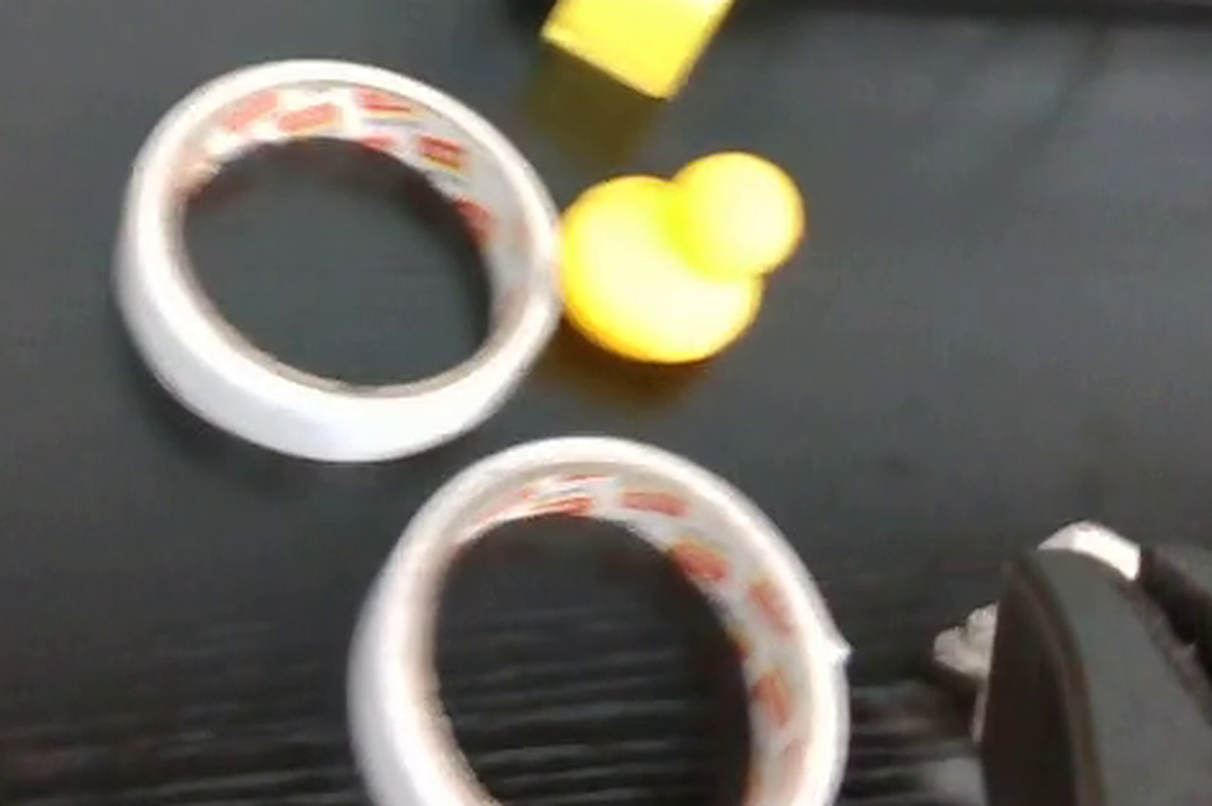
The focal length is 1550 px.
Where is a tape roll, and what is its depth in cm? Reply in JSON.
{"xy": [286, 409], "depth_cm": 31.2}
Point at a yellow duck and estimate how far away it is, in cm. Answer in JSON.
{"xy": [663, 260], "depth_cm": 35.6}
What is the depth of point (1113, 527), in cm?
38.0
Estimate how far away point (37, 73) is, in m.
0.36
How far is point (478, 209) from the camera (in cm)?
37.4
